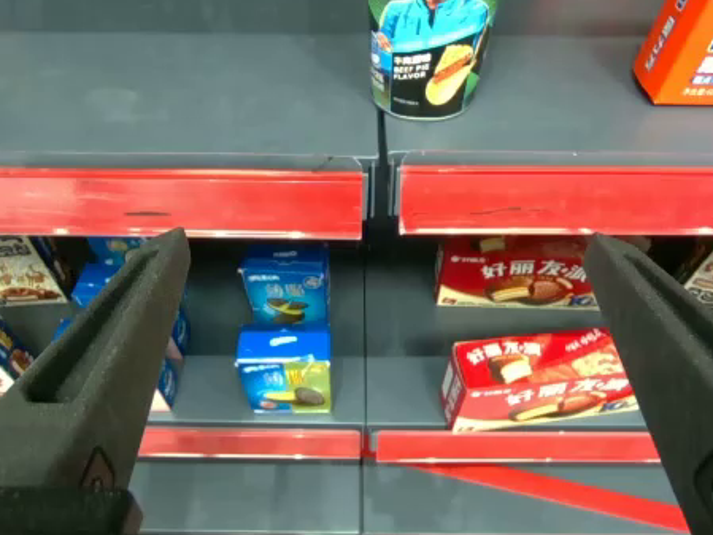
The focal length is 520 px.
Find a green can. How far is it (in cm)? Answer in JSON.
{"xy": [434, 50], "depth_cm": 27.6}
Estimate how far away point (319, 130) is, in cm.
30.2
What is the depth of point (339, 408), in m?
0.597
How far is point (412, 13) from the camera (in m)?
0.262
